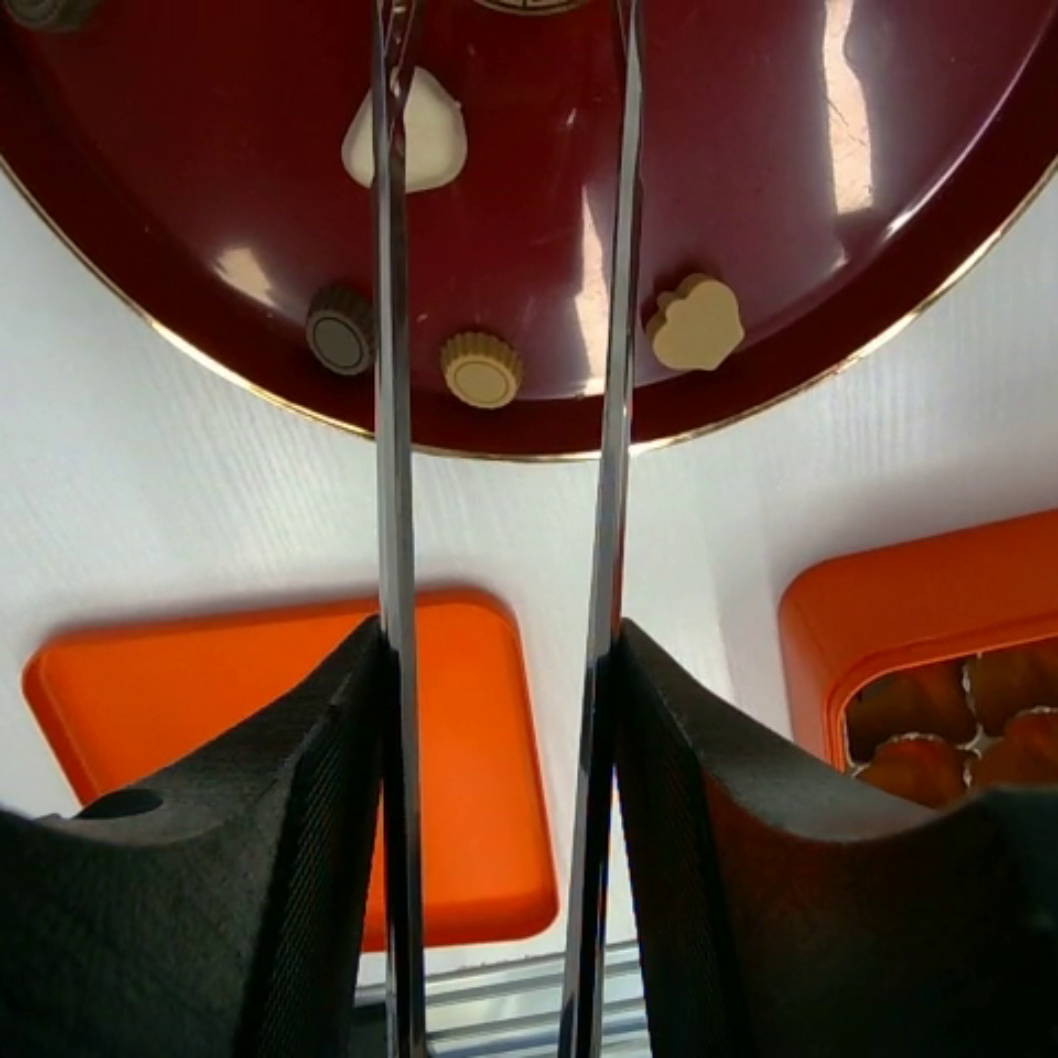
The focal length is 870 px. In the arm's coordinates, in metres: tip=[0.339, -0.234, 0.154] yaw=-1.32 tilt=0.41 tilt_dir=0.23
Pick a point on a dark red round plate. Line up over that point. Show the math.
Dark red round plate: pixel (847, 148)
Where the gripper would land: (497, 410)
Offset right in the picture ≈ 0.097 m
Offset up in the picture ≈ 0.072 m
Picture right, in the arm's axes = (cos(yaw), sin(yaw)) = (cos(-1.32), sin(-1.32)) = (0.248, -0.969)
Picture up, in the arm's axes = (-sin(yaw), cos(yaw)) = (0.969, 0.248)
Move = offset right · picture right + offset up · picture up = 0.097 · (0.248, -0.969) + 0.072 · (0.969, 0.248) = (0.094, -0.076) m
Target = tip + move = (0.339, -0.234) + (0.094, -0.076) = (0.433, -0.310) m
Distance to move = √(0.094² + (-0.076)²) = 0.121 m
Lined up already (within 0.02 m)? 0.121 ≥ 0.02, so no
